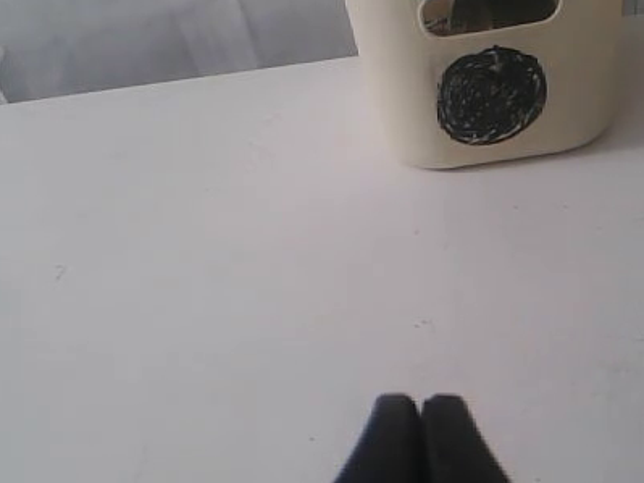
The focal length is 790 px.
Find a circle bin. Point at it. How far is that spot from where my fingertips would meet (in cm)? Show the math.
Where the fingertips would meet: at (420, 452), depth ≈ 12.0 cm
Circle bin: at (488, 41), depth ≈ 45.1 cm
Forward = object depth - fingertip depth = 45.1 - 12.0 = 33.1 cm
Right of the fingertips ≈ 4.3 cm
Down from the fingertips ≈ -14.5 cm
Distance = sqrt(forward^2 + right^2 + down^2) = sqrt(33.1^2 + 4.3^2 + (-14.5)^2) = 36.4 cm
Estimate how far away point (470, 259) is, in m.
0.434
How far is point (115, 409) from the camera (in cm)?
37.6
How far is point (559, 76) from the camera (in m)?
0.470
